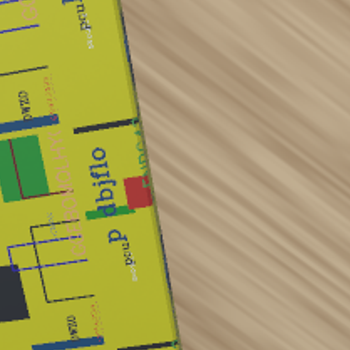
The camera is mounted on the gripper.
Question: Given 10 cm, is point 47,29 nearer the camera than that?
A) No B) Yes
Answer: A)

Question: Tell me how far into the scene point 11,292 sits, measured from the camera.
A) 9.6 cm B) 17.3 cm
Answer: B)

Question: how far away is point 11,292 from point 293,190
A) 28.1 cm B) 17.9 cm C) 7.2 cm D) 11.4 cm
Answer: C)

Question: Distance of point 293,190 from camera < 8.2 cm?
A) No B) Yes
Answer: A)

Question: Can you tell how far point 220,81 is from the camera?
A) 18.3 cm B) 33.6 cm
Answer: A)

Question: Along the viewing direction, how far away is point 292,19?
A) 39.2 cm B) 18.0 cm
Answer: B)

